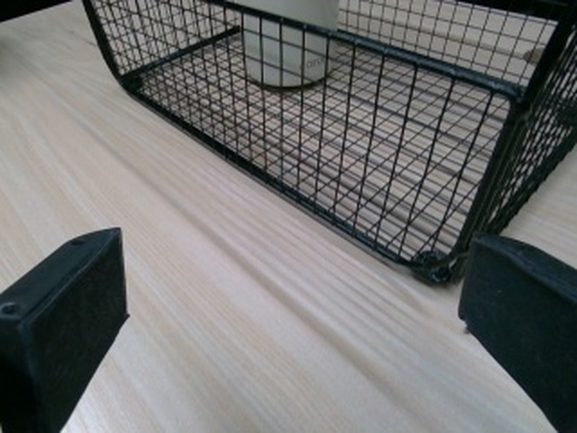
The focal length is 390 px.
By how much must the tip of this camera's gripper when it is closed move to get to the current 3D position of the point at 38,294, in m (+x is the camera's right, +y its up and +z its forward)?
(-0.039, -0.006, -0.053)

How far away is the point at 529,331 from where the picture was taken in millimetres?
79

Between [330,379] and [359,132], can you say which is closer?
[330,379]

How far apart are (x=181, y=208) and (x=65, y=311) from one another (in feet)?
0.583

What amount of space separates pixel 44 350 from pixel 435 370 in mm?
156

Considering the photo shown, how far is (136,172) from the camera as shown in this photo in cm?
26.3

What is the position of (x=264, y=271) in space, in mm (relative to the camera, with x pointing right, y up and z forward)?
(-13, -29, 206)

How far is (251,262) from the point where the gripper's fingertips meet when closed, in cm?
10.1

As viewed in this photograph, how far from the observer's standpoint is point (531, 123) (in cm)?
13.4

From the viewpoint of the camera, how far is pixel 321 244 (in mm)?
219

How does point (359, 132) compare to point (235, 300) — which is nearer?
point (235, 300)

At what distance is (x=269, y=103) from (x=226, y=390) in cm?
22.5

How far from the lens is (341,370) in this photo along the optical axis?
0.557ft

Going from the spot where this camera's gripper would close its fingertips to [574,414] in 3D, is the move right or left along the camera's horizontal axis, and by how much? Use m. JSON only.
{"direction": "right", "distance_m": 0.048}

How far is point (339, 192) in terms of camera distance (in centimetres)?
24.3

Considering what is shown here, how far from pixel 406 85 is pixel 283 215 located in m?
0.174

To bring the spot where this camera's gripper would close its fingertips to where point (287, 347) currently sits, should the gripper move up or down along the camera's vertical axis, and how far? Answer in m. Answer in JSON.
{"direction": "down", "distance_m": 0.052}

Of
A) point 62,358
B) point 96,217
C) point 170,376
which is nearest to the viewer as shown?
point 62,358

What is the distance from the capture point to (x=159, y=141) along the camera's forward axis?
0.288m

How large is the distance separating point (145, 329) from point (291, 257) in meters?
0.083

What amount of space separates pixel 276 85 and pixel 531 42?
246 mm

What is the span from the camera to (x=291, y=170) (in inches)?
10.25

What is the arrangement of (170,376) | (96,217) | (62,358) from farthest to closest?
(96,217) → (170,376) → (62,358)

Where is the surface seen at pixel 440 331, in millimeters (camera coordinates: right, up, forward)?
(68, -52, 183)

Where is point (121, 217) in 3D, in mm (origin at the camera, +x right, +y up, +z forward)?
(-103, -1, 234)

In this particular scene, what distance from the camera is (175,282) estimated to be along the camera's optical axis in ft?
0.659

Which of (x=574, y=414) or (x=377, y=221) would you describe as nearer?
(x=574, y=414)
